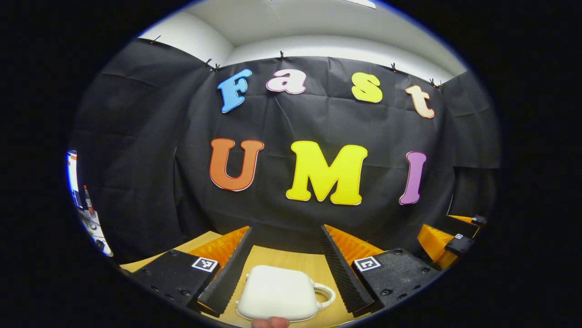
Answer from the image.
Assess if the point at (338, 71) is at a larger distance from the camera than the point at (414, 172). Reply YES or NO.
YES.

Assess if the point at (168, 165) is at a larger distance from the camera than the point at (356, 158). Reply YES or NO.
YES.

Assess if the point at (210, 227) is at a larger distance from the camera than the point at (387, 159). Reply YES or NO.
YES.

Report the depth value at the point at (310, 159). Roughly is fine.
59cm.

Find the real distance, not the image one, between the point at (210, 227) and the point at (387, 159). Roughly is fine.
101cm.

